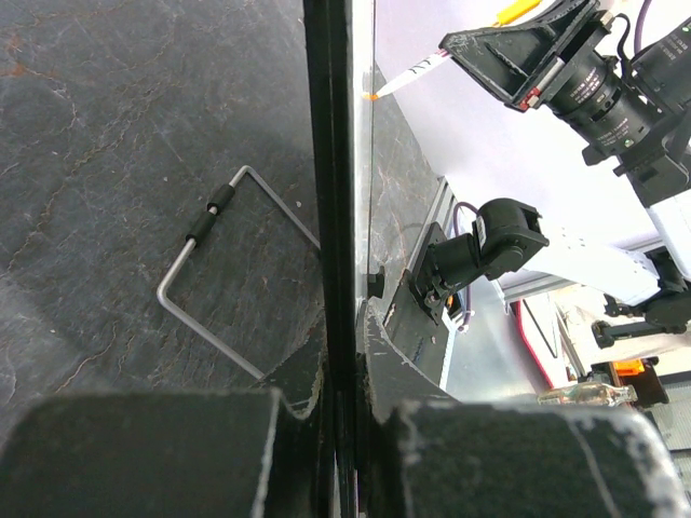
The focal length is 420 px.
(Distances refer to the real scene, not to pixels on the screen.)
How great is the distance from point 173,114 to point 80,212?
0.358 feet

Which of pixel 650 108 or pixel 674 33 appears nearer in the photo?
pixel 674 33

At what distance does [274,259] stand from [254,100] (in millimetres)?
153

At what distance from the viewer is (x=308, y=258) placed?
368 mm

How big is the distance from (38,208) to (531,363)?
939mm

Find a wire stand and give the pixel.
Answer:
[177, 266]

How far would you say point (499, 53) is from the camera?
1.207 feet

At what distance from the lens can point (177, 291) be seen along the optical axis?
24.7 centimetres

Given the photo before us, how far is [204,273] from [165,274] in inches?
1.10

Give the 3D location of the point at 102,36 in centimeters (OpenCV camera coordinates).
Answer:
(-15.6, -14.0, 26.2)

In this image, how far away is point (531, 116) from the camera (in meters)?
0.74

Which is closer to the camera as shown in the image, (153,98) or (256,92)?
(153,98)

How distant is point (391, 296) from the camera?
47.6cm

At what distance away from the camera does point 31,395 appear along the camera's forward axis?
0.17 m

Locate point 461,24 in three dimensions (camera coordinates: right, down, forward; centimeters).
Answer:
(18.3, -39.4, 70.1)

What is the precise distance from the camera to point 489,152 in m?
0.80

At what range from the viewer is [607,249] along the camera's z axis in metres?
0.55

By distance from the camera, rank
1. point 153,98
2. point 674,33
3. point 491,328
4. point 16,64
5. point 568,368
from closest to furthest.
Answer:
point 16,64 → point 153,98 → point 674,33 → point 491,328 → point 568,368
